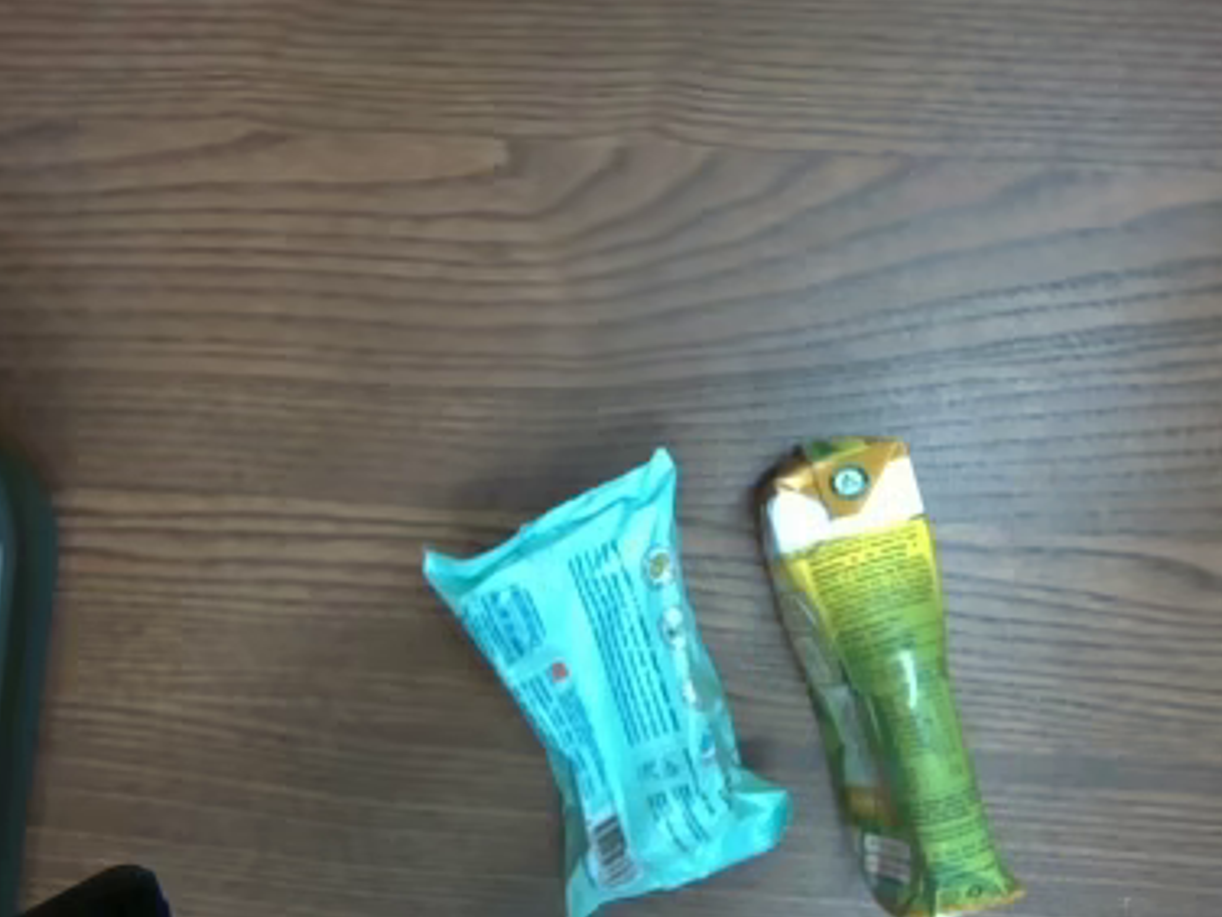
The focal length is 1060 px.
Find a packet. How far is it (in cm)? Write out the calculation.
Pixel: (567, 603)
Endpoints: (547, 514), (697, 878)
Size in pixels = √((697 − 547)² + (878 − 514)²) = 394 px
Real size ≈ 11.8 cm
Distance from the camera = focal length × real size / size in pixels = 1060 × 11.8 / 394 = 31.7 cm
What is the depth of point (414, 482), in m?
0.347
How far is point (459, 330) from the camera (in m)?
0.346
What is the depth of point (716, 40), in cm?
34.5
